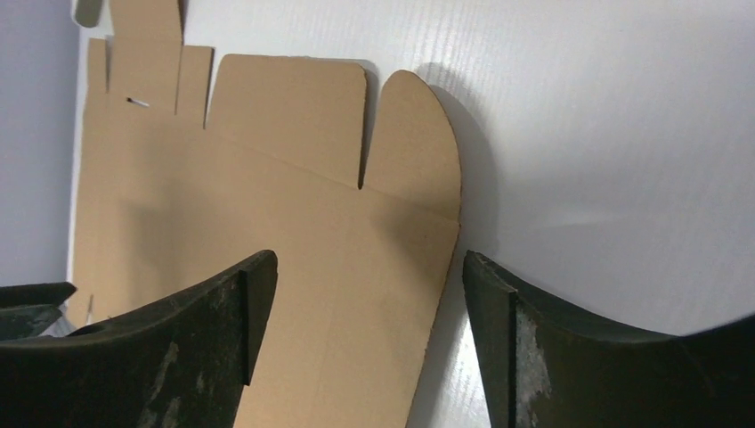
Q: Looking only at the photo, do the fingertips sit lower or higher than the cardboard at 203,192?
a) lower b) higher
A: a) lower
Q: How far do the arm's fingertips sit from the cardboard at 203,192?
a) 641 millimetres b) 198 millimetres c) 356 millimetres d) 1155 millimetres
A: b) 198 millimetres
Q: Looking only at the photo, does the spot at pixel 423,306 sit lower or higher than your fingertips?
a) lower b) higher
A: a) lower
